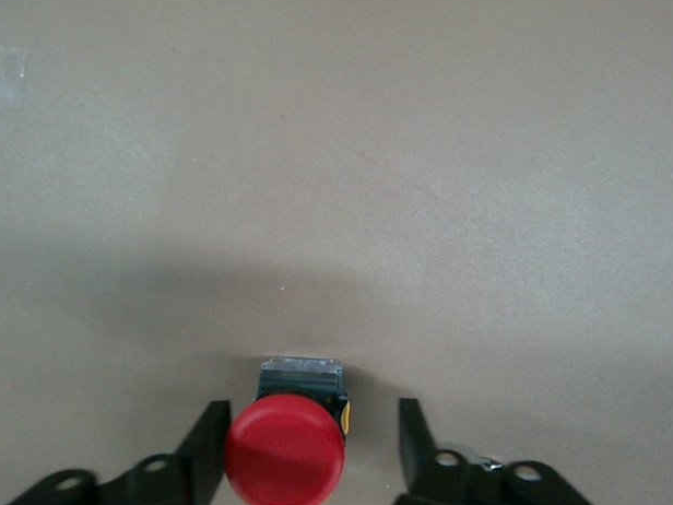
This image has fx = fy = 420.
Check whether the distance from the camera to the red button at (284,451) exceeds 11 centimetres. yes
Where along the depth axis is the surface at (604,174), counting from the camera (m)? approximately 0.204 metres
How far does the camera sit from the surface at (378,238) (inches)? approximately 8.1 inches
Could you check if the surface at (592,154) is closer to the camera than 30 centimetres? yes
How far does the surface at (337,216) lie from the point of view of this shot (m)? approximately 0.206 metres
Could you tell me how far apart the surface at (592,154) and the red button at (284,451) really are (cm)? approximately 19.3 centimetres
